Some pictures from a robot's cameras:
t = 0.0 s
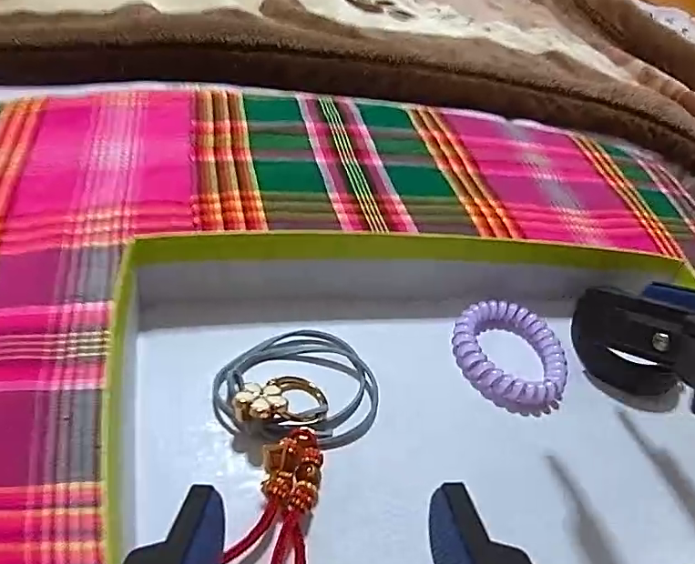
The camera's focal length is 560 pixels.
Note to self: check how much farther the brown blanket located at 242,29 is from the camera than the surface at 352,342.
10.1 inches.
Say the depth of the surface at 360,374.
7.9 inches.
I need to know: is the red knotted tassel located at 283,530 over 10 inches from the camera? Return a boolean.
False
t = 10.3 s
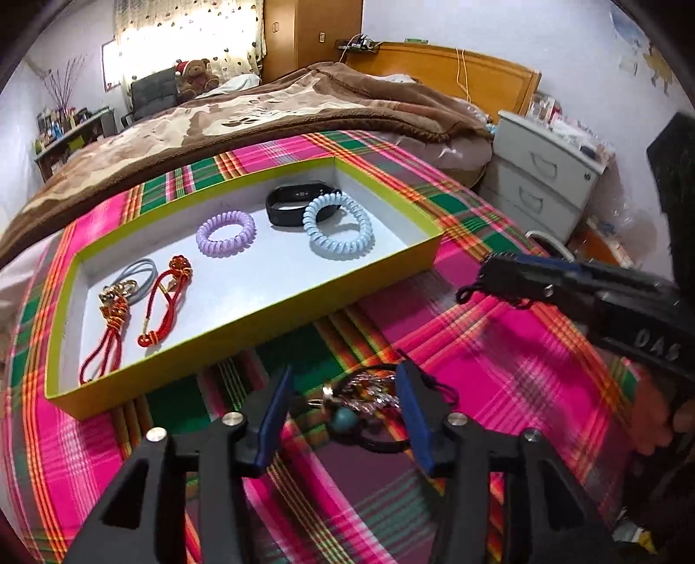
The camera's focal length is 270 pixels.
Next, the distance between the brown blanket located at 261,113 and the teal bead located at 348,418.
41.4 inches.
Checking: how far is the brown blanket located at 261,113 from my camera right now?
31.0 inches.
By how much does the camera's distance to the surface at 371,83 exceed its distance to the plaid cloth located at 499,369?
30.4 inches.
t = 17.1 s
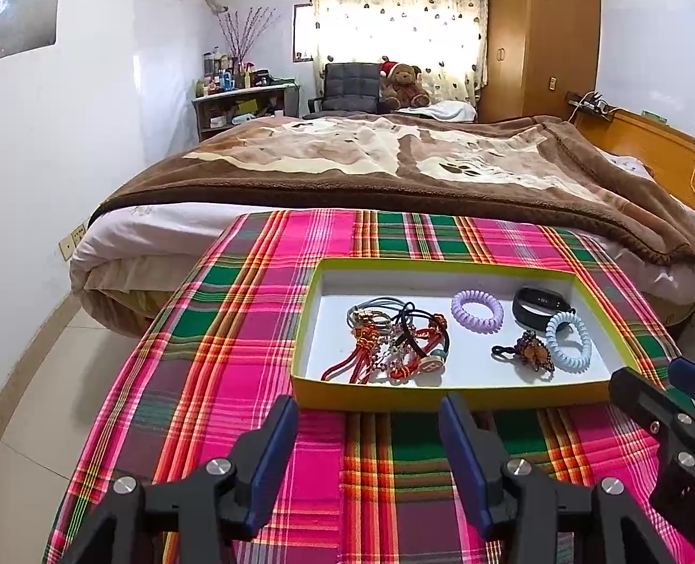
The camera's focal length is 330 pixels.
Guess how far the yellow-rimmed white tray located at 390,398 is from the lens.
7.9 inches.
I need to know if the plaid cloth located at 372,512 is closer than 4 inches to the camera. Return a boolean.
False
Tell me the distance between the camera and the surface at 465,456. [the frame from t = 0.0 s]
7.4 inches.
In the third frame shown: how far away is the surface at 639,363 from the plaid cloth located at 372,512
11.5 inches.
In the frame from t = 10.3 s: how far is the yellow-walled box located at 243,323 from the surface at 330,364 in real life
2.0 inches.
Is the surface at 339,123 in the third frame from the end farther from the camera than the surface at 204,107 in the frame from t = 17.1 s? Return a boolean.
False
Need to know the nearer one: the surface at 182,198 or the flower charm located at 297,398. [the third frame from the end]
The flower charm located at 297,398.
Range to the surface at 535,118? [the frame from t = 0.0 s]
21.1 inches.
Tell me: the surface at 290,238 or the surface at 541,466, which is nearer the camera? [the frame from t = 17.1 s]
The surface at 541,466.
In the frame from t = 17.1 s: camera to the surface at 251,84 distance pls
87.7 inches.
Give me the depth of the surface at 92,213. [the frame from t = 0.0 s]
9.6 inches.
